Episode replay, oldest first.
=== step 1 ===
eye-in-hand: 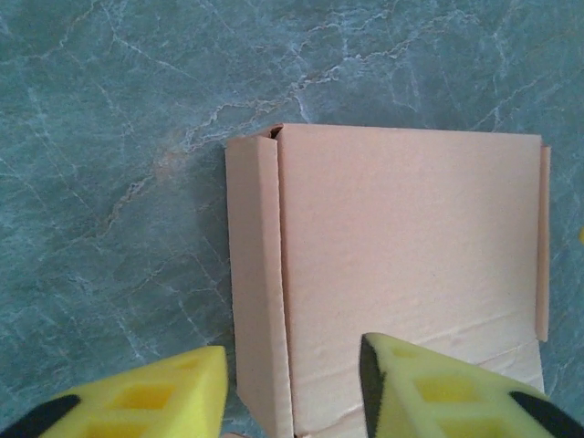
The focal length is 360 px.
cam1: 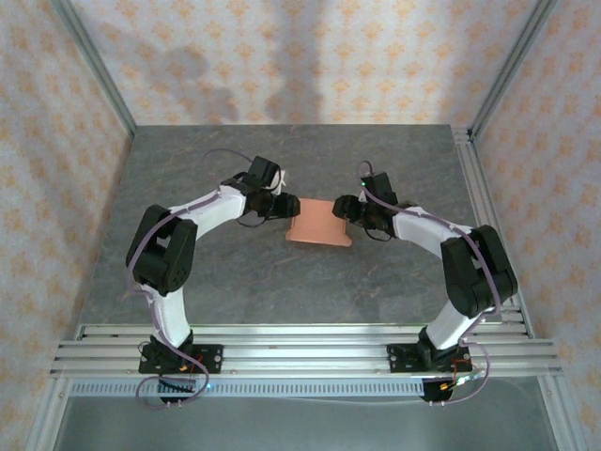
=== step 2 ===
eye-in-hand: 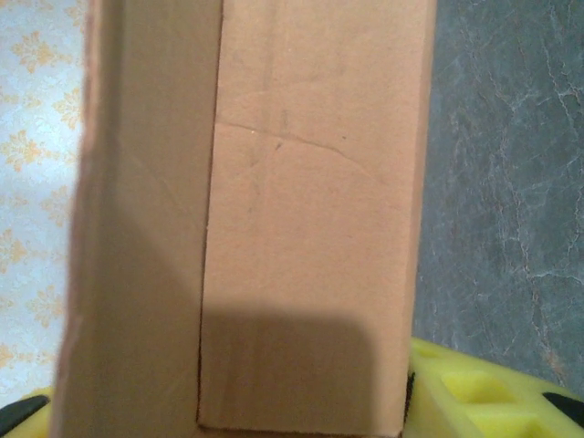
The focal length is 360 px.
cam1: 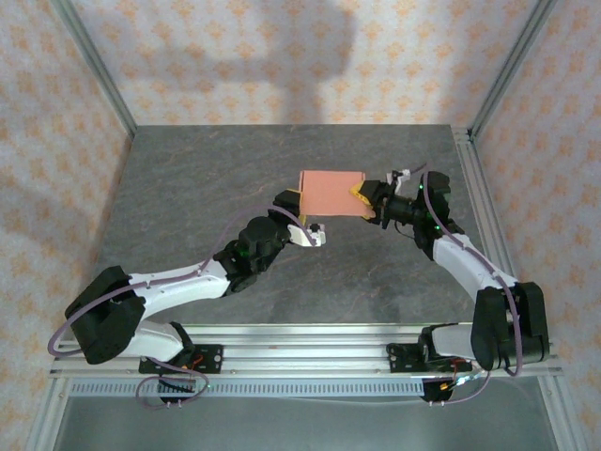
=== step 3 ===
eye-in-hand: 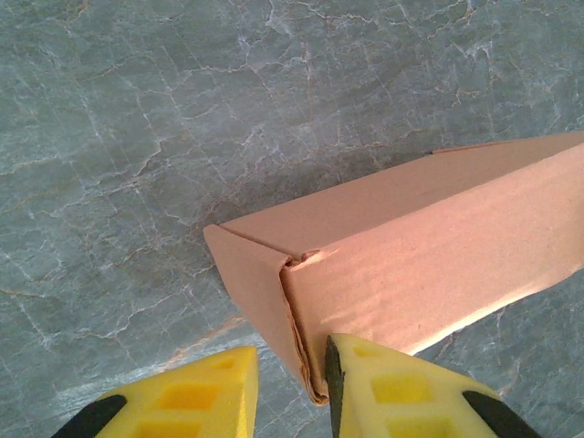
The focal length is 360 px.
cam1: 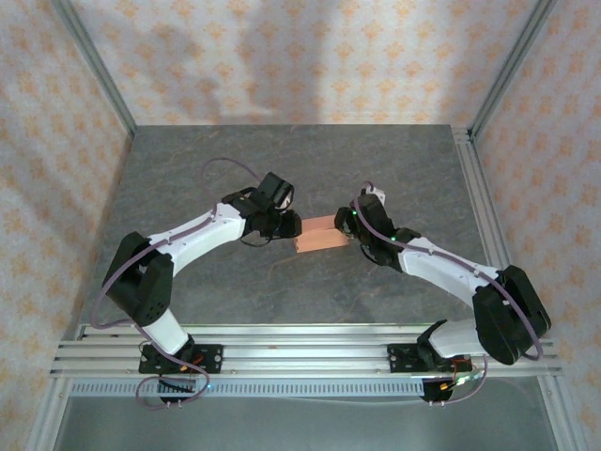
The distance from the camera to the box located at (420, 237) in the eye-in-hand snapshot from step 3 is 0.095 m.
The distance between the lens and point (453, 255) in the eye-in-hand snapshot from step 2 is 0.372 m.
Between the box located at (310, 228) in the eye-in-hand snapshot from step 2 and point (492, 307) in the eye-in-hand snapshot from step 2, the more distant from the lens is point (492, 307) in the eye-in-hand snapshot from step 2.
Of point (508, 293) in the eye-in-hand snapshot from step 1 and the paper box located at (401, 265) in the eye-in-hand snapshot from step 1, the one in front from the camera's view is the paper box located at (401, 265) in the eye-in-hand snapshot from step 1.
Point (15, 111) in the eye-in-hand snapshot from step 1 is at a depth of 0.111 m.
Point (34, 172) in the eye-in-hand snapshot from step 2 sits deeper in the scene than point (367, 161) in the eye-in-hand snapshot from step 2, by 0.378 m.
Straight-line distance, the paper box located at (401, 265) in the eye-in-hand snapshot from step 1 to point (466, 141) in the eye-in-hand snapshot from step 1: 0.060 m.
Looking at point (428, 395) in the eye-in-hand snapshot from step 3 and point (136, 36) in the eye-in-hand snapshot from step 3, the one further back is point (136, 36) in the eye-in-hand snapshot from step 3.
